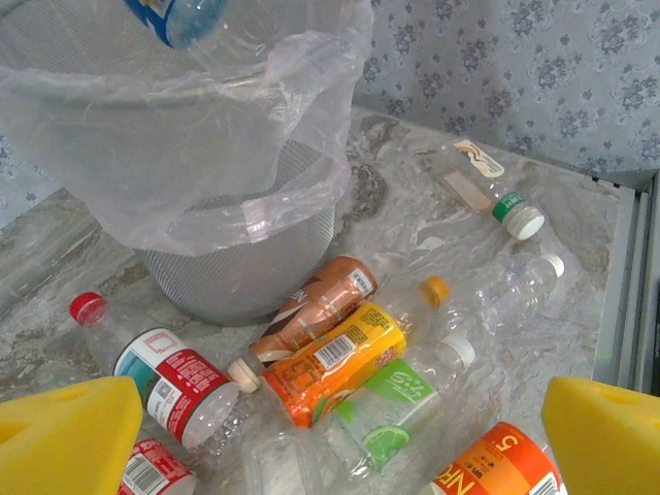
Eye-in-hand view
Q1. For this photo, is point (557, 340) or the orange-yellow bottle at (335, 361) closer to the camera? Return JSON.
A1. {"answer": "orange-yellow bottle at (335, 361)"}

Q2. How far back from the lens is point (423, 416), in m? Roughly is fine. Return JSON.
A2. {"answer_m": 0.32}

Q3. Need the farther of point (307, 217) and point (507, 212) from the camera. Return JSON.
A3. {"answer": "point (507, 212)"}

